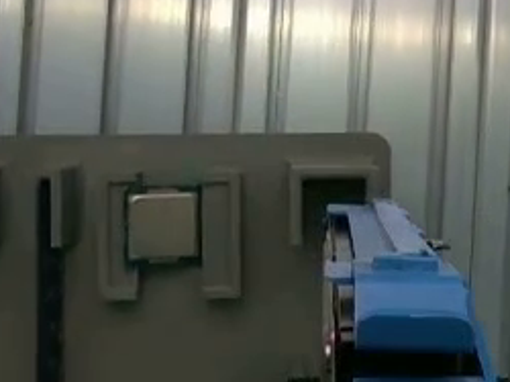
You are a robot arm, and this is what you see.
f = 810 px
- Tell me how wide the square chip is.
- 32 millimeters
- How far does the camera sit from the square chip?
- 374 millimeters
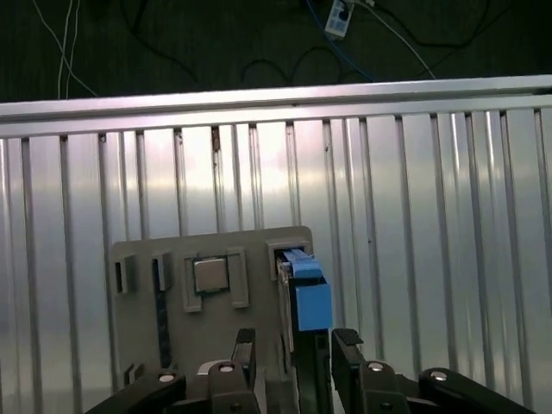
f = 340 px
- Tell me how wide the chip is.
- 32 millimeters
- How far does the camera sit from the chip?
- 343 millimeters
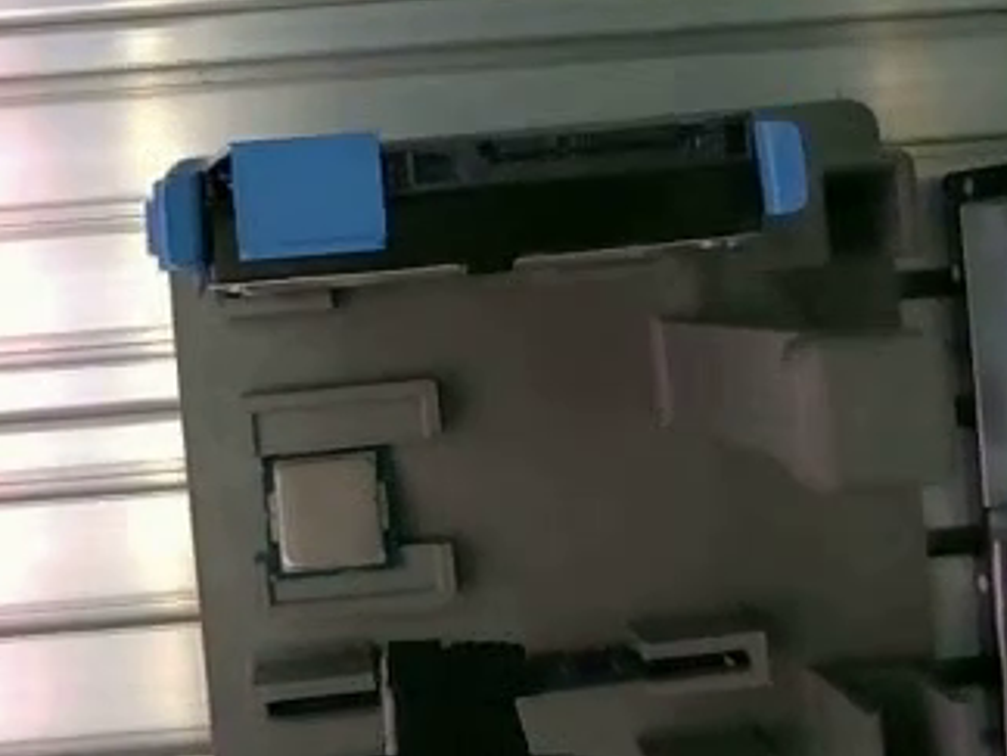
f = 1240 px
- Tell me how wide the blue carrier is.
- 24 millimeters
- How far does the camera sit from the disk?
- 222 millimeters
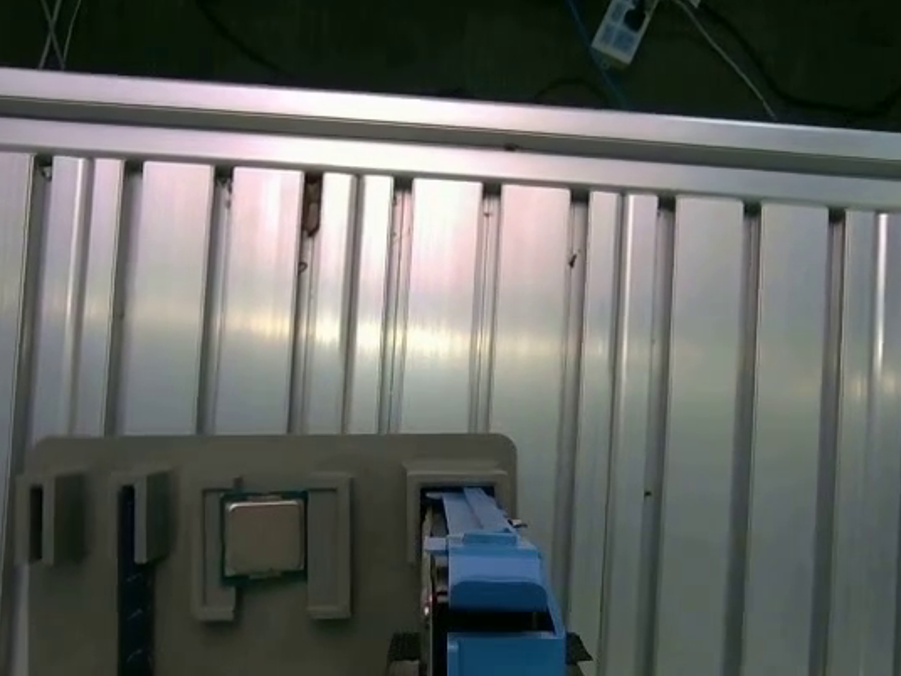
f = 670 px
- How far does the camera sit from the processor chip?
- 275 millimeters
